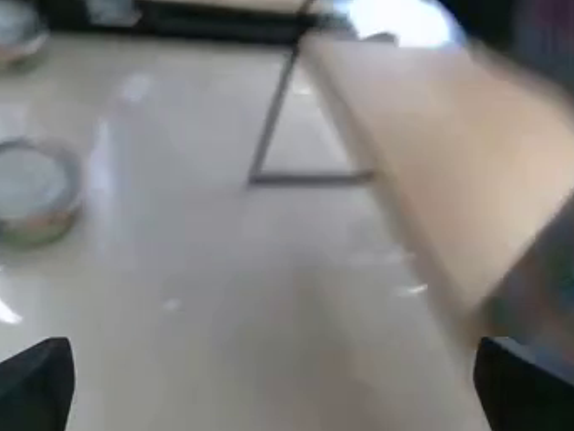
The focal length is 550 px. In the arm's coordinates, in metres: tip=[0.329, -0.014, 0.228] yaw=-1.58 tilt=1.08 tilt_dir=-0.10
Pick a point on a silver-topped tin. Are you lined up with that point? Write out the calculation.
Silver-topped tin: pixel (21, 187)
Going straight down, the gripper lands: below the picture
Error right in the picture ≈ -0.137 m
Error up in the picture ≈ 0.258 m
Picture right, in the arm's axes = (cos(yaw), sin(yaw)) = (cos(-1.58), sin(-1.58)) = (-0.009, -1.000)
Picture up, in the arm's axes = (-sin(yaw), cos(yaw)) = (1.000, -0.009)
Move = error right × picture right + error up × picture up = -0.137 × (-0.009, -1.000) + 0.258 × (1.000, -0.009) = (0.259, 0.135) m
Goal = tip + move = (0.329, -0.014) + (0.259, 0.135) = (0.588, 0.121) m
Length of the move = √(0.259² + 0.135²) = 0.292 m
Lined up (within 0.02 m)? 0.292 ≥ 0.02, so no
